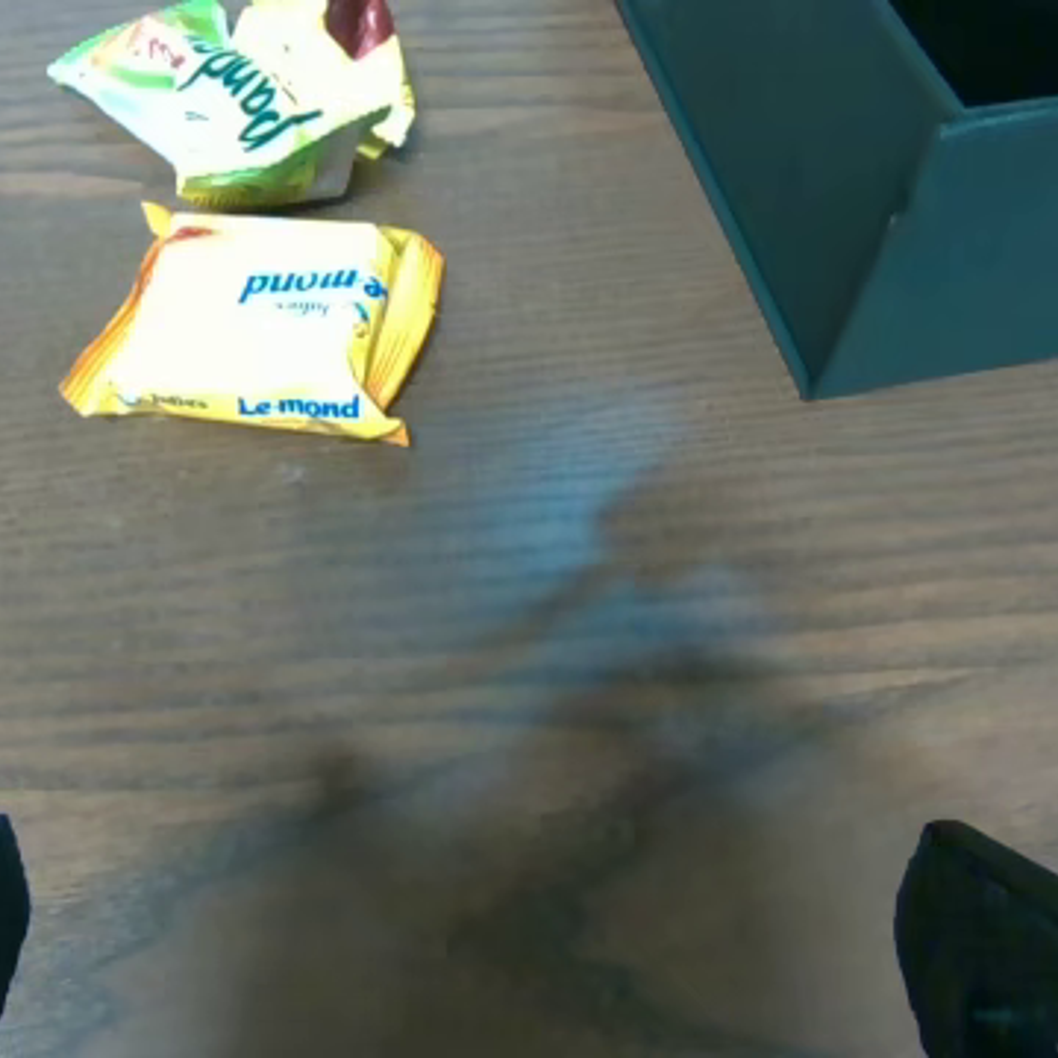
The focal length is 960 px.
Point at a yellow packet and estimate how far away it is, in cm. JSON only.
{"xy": [265, 327], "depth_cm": 21.7}
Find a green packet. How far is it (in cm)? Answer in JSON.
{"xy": [254, 136], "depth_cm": 23.6}
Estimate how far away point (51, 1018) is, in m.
0.168
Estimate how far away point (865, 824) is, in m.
0.180
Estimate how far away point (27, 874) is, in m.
0.181
